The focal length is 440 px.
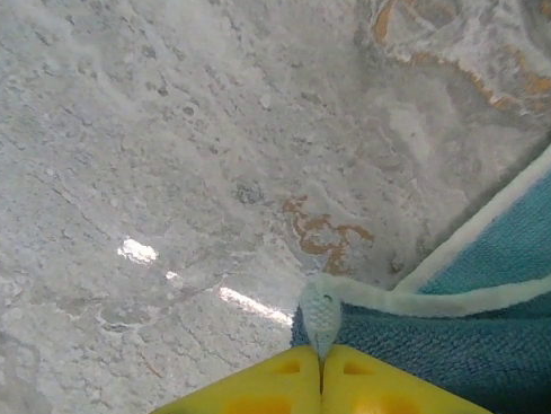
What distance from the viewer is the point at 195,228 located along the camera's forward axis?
13.0 centimetres

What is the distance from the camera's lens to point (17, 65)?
121mm

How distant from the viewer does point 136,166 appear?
0.13m

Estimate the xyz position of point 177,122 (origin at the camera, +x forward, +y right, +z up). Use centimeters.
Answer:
(12.2, -2.6, 2.3)

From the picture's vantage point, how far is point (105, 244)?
0.436 ft

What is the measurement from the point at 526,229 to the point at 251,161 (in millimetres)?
79

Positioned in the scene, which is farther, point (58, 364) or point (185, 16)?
point (58, 364)

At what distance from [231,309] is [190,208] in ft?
0.11

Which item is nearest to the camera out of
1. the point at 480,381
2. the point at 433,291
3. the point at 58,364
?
the point at 480,381

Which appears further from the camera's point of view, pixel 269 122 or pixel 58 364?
pixel 58 364

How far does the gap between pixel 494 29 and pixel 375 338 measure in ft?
0.28

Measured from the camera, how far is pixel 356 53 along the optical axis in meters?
0.11

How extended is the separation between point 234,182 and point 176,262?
0.03 metres

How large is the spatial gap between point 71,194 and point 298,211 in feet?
0.21

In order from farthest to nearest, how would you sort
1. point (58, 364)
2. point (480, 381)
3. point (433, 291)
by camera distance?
point (58, 364) → point (433, 291) → point (480, 381)

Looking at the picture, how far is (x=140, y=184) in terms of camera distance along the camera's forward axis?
5.02 inches

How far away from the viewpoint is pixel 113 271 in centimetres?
13.5

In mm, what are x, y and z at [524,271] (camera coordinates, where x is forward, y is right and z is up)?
(120, 71, -18)

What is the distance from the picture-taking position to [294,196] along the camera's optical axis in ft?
0.41

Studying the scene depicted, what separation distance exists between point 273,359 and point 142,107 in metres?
0.08

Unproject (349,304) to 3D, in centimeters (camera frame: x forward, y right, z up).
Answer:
(12.6, 2.2, -2.8)

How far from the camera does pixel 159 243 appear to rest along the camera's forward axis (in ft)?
0.43
